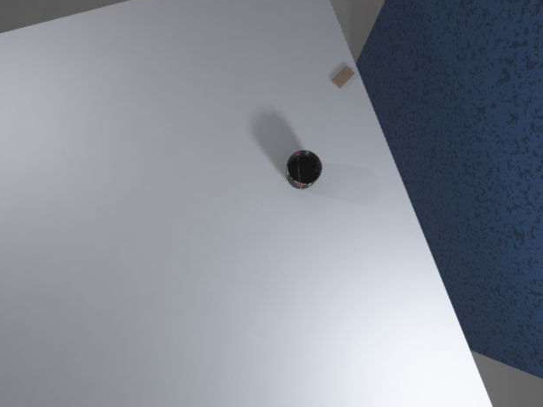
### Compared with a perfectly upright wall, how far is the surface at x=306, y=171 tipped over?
90°

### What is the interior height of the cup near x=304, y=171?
6cm

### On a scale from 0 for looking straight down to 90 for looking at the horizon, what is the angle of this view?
11°

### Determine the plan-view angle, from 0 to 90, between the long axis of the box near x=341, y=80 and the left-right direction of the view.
45°

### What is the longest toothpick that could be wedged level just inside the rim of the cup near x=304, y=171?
7cm

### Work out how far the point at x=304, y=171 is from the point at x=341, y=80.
23cm

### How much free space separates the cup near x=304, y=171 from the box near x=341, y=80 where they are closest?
19cm

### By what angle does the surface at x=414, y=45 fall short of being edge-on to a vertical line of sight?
0°

